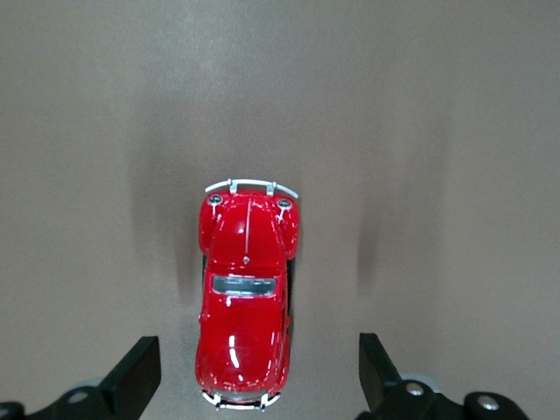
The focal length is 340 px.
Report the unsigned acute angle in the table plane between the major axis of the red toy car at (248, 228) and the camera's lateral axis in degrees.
89

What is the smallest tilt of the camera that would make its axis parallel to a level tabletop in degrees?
82

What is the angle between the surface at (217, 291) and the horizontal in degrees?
16

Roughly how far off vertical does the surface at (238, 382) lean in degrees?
84

